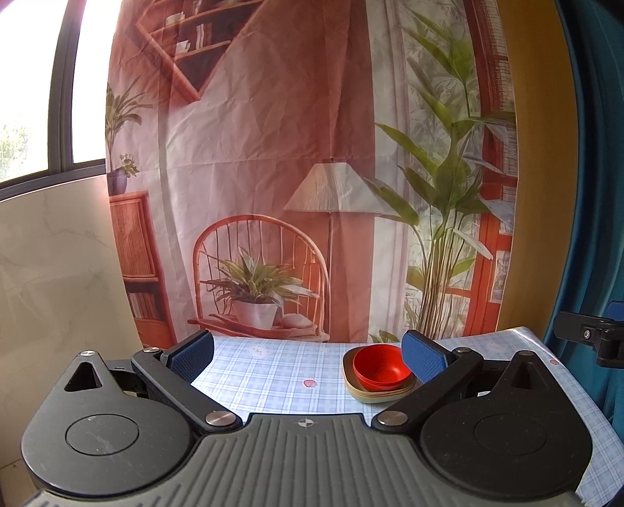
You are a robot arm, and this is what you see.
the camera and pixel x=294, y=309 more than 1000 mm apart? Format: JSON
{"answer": false}
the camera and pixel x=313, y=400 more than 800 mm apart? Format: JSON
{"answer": false}
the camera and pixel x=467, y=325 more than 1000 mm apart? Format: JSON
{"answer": false}
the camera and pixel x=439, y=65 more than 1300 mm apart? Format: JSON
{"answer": false}
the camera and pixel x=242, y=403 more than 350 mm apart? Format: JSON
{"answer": true}
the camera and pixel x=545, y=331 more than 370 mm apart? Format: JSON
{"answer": true}
